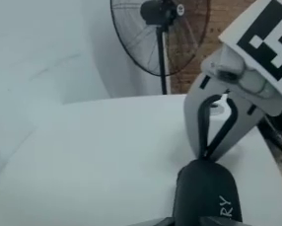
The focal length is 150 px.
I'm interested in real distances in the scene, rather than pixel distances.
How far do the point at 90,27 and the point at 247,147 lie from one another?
0.835 meters

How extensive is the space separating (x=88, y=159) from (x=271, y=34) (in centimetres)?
32.0

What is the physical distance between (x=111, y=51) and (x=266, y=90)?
942 millimetres

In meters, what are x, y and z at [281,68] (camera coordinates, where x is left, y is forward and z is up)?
(-0.111, 0.089, 0.044)

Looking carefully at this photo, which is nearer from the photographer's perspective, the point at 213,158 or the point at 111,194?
the point at 213,158

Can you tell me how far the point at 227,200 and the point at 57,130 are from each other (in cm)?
43.1

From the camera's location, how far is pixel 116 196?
7.86 inches

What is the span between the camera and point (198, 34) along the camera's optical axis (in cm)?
116.3

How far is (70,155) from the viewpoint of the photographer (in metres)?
0.305

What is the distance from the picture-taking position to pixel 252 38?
3.92 inches

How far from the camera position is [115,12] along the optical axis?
0.628 meters

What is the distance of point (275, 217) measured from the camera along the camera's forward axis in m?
0.103

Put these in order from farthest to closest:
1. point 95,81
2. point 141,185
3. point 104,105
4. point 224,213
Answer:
point 95,81 → point 104,105 → point 141,185 → point 224,213

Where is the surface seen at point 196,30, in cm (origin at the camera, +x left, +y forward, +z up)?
(-42.6, 117.4, 72.3)

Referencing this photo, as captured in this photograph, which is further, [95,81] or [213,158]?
[95,81]

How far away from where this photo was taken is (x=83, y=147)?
31.8 cm

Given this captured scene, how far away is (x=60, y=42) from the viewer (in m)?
0.567

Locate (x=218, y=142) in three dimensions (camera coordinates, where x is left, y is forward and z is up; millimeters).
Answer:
(-93, 162, -34)

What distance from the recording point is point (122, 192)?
0.203m

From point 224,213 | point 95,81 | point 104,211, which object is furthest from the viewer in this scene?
point 95,81

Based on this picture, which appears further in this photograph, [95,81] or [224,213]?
[95,81]

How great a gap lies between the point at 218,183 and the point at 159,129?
8.05 inches

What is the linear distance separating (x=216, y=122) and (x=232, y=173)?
136 millimetres
